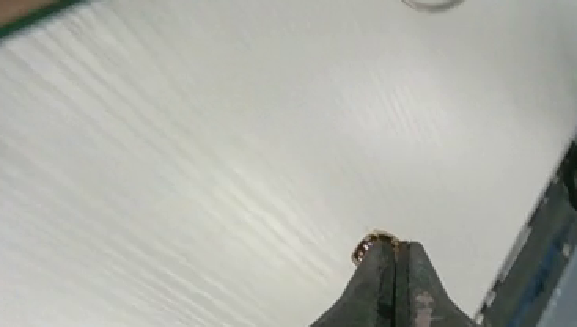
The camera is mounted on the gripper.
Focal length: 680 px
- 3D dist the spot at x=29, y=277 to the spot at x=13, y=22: 81mm.
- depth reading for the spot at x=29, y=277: 209mm.
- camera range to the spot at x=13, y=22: 161mm.
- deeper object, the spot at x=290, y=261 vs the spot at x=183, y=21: The spot at x=290, y=261.
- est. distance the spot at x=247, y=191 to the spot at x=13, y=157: 88mm.
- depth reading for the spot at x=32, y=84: 192mm.
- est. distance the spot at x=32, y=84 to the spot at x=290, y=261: 137mm.
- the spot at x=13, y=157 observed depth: 194mm.
